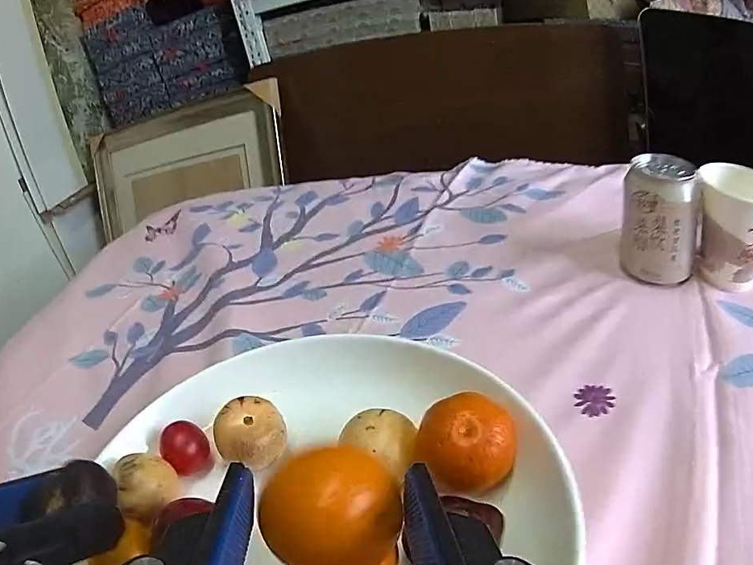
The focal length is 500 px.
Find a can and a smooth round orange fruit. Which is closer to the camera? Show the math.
Can: pixel (659, 215), depth: about 29.0 cm
Smooth round orange fruit: pixel (467, 441), depth: about 20.7 cm
Depths: 20.7 < 29.0
Answer: smooth round orange fruit
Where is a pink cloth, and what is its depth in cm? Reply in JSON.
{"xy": [735, 499], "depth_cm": 17.7}
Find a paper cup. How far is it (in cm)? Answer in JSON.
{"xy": [739, 201], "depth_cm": 24.4}
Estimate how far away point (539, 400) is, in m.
0.273
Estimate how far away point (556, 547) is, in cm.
17.3
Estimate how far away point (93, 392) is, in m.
0.384
